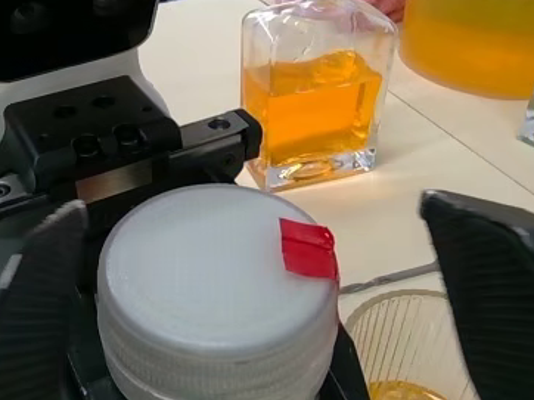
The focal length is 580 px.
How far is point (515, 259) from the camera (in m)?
0.07
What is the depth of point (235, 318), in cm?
9.1
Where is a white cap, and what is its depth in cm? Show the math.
Location: (217, 338)
Endpoints: (99, 311), (337, 311)
Size in the image = 337 − 99 = 238 px
Actual size ≈ 3.9 cm
Distance from the camera = focal length × actual size / size in the image = 580 × 3.9 / 238 = 9.5 cm
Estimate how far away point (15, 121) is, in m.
0.14
